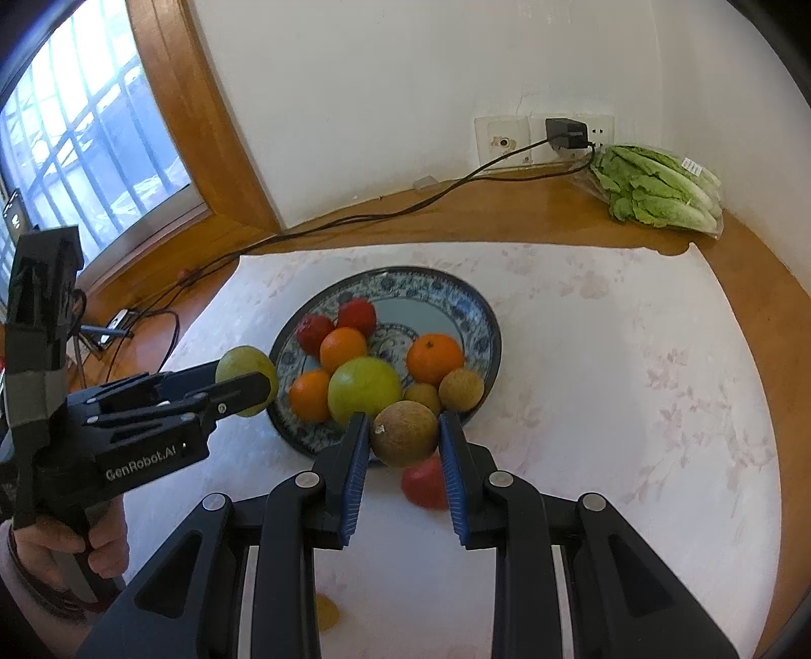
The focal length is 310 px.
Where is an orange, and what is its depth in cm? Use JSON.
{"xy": [435, 355], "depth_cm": 18.4}
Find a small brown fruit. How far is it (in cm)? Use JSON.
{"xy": [463, 388], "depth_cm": 16.6}
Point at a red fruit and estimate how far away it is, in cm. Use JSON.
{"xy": [314, 328], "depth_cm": 22.2}
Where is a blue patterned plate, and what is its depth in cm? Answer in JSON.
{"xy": [415, 300], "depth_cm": 25.8}
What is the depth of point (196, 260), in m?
0.440
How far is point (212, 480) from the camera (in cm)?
19.1
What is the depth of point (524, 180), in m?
0.355
